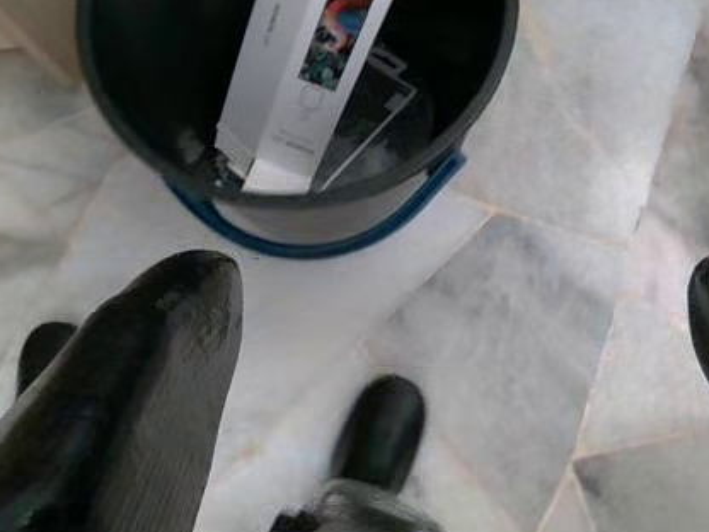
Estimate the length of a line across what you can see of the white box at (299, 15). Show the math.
Physical size ≈ 9.6 cm
Opposite edges: (254, 3), (374, 35)
Size in the image = √((374 − 254)² + (35 − 3)²) = 124 px
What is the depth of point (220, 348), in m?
0.093
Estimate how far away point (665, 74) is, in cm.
70.6
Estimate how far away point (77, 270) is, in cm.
67.4
